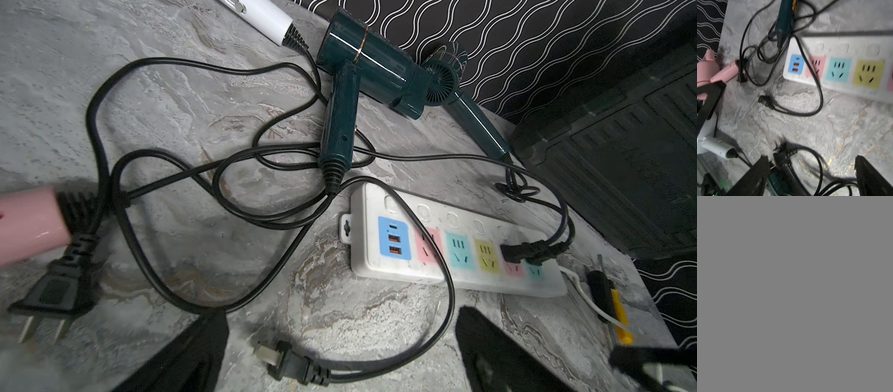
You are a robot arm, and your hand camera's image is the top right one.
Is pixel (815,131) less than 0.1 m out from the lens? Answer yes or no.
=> no
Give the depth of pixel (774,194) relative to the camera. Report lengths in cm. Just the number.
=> 8.7
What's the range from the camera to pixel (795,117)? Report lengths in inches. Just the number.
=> 10.0
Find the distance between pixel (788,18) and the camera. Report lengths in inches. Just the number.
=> 9.7
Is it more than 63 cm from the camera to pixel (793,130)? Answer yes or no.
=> no
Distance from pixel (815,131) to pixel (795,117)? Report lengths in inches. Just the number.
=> 2.1
